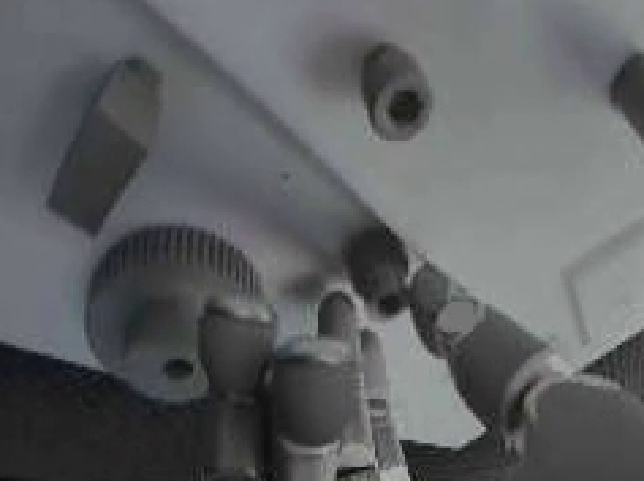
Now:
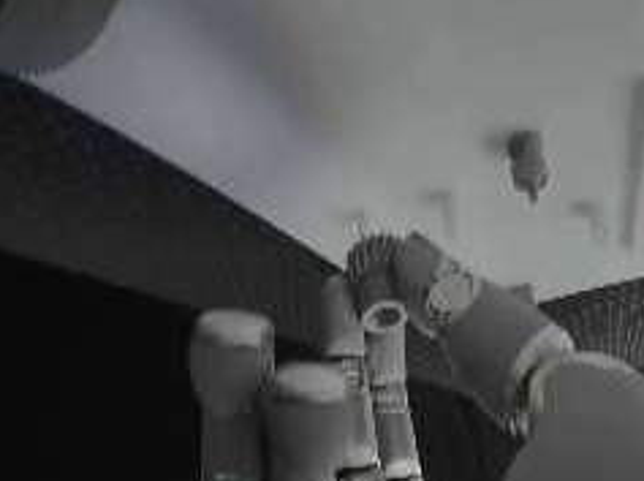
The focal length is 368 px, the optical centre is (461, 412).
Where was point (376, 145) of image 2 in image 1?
[407, 364]
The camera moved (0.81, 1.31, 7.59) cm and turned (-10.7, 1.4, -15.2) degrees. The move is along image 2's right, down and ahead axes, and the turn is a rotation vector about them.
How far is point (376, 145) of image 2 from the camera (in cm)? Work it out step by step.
Match in image 1: (407, 364)
Lens distortion: too large to triangulate
Estimated depth: about 12.2 cm
